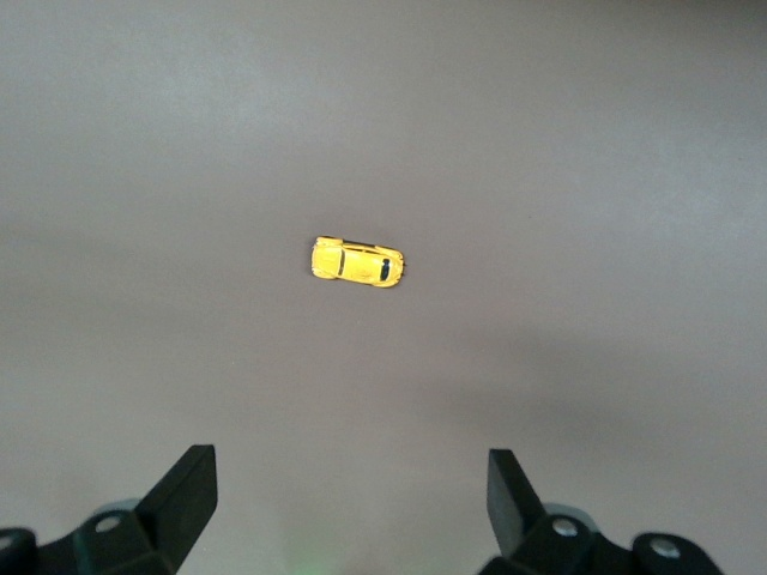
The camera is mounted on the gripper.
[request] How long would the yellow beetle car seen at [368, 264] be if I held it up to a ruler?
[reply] 10.7 centimetres.
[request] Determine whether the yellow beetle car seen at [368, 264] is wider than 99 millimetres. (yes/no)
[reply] No.
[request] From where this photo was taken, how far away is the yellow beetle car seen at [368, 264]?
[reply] 52.6 centimetres.
